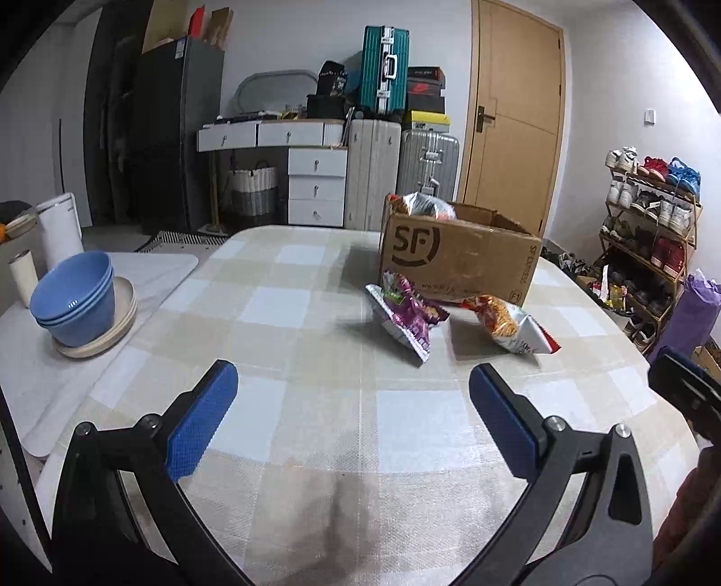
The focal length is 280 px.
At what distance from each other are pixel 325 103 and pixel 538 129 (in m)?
2.207

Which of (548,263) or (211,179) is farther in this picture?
(211,179)

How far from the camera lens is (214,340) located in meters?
0.302

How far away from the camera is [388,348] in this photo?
321mm

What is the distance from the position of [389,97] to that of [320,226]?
119.8 cm

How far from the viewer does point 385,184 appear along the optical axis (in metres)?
1.888

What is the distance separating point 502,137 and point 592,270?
1539 mm

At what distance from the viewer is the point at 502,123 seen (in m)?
2.123

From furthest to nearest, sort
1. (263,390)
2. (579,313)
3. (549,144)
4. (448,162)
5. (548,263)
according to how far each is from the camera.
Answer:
(549,144) → (448,162) → (548,263) → (579,313) → (263,390)

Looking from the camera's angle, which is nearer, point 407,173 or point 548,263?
point 548,263

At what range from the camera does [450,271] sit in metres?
0.378

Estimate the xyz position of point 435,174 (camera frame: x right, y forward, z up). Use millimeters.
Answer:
(573, 1818, 782)

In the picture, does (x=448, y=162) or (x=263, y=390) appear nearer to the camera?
(x=263, y=390)

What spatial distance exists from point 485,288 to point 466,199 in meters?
2.472

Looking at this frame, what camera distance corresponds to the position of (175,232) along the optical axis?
6.640 feet

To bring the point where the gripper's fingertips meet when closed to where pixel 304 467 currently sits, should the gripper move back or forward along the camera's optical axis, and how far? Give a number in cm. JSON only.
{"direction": "forward", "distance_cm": 5.3}

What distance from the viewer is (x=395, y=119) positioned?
1729 millimetres

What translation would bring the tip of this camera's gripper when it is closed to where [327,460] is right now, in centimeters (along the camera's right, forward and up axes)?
(-2.3, 6.2, -11.0)

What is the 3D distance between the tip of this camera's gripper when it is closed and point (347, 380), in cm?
15.8

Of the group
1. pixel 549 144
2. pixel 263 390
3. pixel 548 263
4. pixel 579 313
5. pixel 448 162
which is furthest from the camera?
pixel 549 144

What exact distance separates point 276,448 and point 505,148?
2.980 meters

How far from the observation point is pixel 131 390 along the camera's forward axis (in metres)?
0.206

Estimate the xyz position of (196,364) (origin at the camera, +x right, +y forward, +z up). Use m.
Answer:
(-0.177, 0.261, -0.091)

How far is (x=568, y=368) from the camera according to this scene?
0.282 metres

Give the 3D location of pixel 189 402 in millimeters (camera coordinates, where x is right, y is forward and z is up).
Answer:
(-54, 72, -39)

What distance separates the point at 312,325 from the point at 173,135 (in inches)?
91.52

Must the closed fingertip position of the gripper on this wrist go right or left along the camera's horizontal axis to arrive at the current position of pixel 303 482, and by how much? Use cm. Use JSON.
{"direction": "left", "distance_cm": 4.0}
